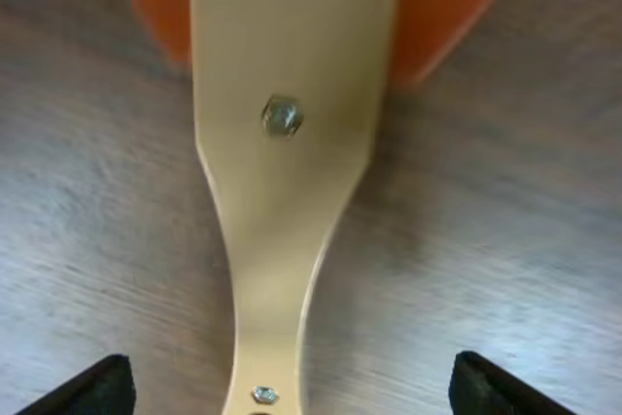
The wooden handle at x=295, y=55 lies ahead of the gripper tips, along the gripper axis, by 0.6cm.
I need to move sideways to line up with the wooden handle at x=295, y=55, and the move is 0.1cm right.
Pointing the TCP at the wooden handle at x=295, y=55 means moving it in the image up.
